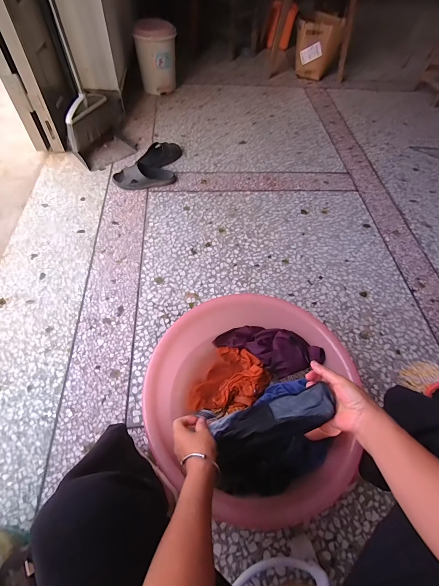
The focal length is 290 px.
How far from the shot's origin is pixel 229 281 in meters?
1.04

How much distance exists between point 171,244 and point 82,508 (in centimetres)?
92.1

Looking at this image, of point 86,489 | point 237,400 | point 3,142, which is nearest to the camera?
point 86,489

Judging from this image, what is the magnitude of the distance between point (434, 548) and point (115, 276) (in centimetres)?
99.7

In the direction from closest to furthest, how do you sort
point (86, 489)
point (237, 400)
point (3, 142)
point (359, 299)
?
point (86, 489)
point (237, 400)
point (359, 299)
point (3, 142)

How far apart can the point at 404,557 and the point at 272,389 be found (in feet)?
1.39

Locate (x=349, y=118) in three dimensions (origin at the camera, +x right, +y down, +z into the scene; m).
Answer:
(0.845, -1.132, 1.868)

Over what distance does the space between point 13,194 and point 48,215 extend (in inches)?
9.07

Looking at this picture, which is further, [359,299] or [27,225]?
[27,225]

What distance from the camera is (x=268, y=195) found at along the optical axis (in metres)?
1.34

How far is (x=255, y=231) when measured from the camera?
1208mm

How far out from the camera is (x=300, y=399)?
508 millimetres

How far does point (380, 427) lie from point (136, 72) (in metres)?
2.35

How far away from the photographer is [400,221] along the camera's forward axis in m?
1.30

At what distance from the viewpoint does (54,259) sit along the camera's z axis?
1059 millimetres

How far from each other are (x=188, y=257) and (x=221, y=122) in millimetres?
1102

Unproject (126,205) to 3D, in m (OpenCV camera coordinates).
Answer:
(-0.406, -0.381, 1.250)

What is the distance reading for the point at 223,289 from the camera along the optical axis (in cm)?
102.2

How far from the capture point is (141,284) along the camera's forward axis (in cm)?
101.3

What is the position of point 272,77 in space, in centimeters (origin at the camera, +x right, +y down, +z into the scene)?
(41.6, -167.9, 223.9)

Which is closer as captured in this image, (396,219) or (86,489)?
(86,489)

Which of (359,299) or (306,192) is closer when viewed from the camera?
(359,299)

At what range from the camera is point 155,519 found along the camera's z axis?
395 millimetres
